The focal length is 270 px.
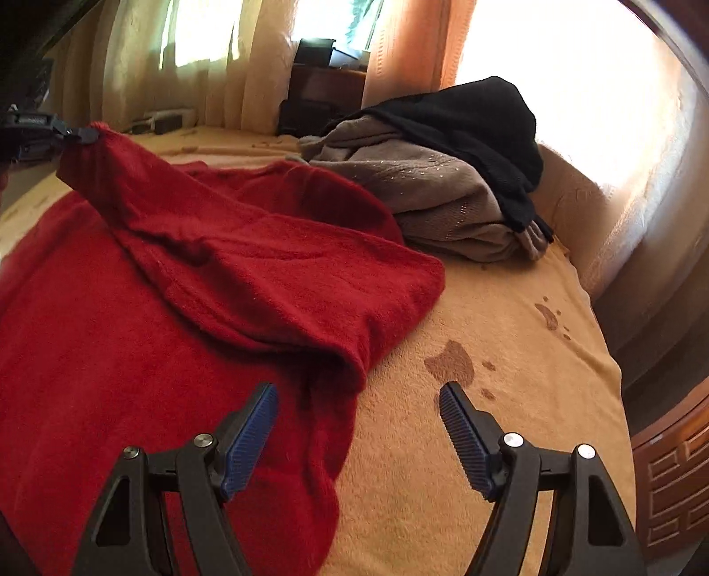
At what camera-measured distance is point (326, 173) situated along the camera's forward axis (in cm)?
22.8

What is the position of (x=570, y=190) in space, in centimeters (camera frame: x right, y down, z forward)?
(39.3, -22.7, 35.7)

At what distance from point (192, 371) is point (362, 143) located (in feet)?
0.91

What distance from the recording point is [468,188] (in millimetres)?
225

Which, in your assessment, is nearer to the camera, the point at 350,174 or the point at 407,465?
the point at 407,465

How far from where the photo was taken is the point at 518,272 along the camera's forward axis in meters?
0.30

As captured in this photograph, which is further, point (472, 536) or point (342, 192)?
point (342, 192)

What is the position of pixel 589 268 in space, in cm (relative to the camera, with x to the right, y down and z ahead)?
(40.5, -7.8, 34.9)

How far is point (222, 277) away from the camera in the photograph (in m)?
0.15

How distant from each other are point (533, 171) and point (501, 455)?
0.37m

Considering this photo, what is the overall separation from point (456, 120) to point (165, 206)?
345 mm

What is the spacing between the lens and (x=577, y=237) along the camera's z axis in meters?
0.39

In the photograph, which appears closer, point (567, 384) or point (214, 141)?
point (567, 384)

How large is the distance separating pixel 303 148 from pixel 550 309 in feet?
1.19

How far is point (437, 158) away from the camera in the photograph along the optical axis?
0.24m

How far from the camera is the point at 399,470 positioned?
128mm

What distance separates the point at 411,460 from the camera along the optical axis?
133 millimetres
